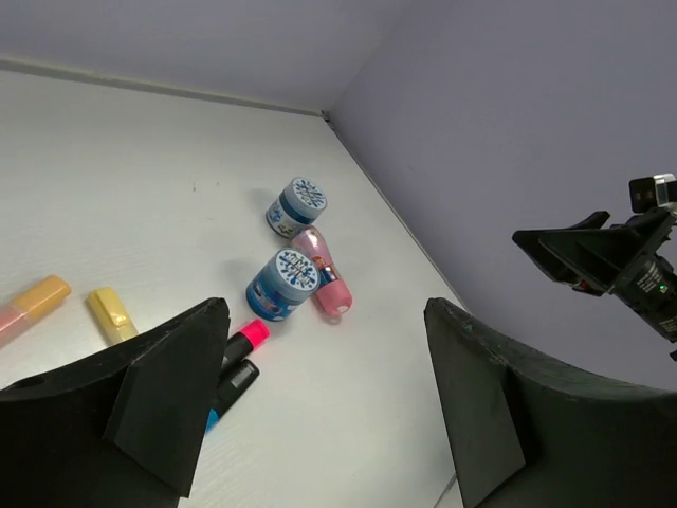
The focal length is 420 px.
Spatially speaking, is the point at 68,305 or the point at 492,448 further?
the point at 68,305

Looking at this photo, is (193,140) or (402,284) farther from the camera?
(402,284)

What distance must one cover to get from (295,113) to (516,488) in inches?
34.95

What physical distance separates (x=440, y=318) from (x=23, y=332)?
0.36 metres

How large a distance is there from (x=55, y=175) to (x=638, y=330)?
0.91 metres

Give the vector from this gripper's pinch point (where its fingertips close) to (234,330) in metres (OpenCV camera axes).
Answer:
(-0.115, 0.064, 0.318)

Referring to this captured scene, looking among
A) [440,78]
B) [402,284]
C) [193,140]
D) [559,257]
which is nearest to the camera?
[559,257]

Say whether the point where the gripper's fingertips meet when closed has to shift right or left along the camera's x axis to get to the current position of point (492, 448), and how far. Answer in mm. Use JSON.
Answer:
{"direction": "right", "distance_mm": 37}

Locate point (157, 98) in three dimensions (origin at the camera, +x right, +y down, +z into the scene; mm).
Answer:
(-283, -247, 630)

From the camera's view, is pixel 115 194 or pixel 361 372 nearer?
pixel 115 194

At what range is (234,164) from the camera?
0.65 m

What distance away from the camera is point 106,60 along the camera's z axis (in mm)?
589

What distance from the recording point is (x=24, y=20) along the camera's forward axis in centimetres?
49.5

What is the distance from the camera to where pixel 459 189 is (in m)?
0.87

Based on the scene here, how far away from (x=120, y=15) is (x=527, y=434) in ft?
2.25

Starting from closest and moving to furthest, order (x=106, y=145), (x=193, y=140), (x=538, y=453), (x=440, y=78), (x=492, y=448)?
(x=538, y=453) → (x=492, y=448) → (x=106, y=145) → (x=193, y=140) → (x=440, y=78)

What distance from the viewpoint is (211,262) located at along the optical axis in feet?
1.66

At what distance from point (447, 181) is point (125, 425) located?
2.856ft

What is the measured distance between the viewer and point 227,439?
1.282ft

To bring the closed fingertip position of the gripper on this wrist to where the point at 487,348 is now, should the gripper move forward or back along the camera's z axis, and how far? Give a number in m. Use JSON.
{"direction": "back", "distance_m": 0.056}

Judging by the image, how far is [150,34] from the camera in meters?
0.59

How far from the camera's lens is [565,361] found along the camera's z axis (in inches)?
31.92

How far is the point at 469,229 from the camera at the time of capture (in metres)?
0.87

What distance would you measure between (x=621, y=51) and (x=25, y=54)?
2.867ft

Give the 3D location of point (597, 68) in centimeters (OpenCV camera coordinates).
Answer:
(43.1, -32.3, 69.0)

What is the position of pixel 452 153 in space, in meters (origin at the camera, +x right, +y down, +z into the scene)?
(0.232, -0.222, 0.866)

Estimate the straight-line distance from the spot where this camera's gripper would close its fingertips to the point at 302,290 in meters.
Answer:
0.33
